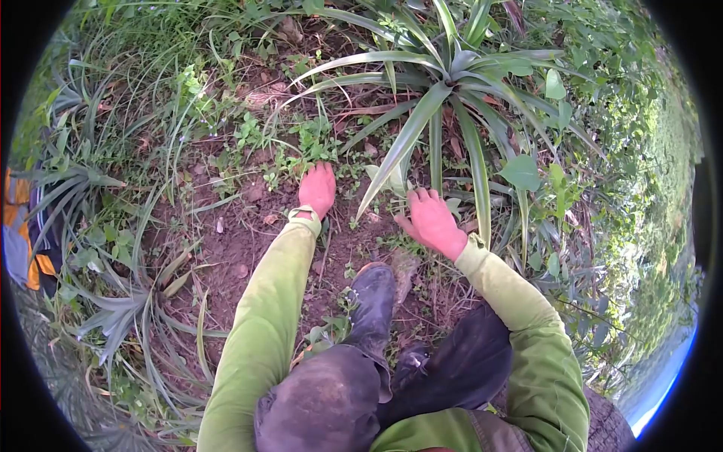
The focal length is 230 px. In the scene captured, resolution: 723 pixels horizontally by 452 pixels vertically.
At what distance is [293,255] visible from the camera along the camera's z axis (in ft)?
1.301

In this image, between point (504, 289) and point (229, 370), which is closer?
point (229, 370)

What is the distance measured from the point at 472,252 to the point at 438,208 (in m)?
0.109

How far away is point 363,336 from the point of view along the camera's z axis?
399 millimetres

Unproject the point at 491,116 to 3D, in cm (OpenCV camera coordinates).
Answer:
(36.3, -26.8, 51.0)

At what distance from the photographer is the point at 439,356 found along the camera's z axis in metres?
0.428

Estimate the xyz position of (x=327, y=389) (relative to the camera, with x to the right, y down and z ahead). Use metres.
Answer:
(-0.029, 0.168, 0.175)

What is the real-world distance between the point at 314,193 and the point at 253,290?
10.51 inches

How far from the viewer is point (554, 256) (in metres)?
0.492

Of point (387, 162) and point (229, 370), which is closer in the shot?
point (229, 370)

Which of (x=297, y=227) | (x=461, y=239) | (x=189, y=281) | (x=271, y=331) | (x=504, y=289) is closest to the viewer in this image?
(x=271, y=331)

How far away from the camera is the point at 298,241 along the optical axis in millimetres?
418

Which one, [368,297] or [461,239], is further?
[368,297]

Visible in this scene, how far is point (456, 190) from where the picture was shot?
67.4 cm

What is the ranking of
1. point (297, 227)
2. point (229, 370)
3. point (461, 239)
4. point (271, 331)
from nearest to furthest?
point (229, 370) < point (271, 331) < point (461, 239) < point (297, 227)

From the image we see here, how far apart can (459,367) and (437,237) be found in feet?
0.878

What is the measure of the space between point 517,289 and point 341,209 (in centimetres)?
45.1

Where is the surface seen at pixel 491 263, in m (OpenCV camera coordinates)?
(0.221, 0.079, 0.332)

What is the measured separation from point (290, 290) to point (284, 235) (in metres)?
0.109

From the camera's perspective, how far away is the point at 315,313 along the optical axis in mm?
560

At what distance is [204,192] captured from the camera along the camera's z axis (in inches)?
21.95

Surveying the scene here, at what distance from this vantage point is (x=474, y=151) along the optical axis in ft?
1.709

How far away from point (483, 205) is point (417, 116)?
27.1 centimetres
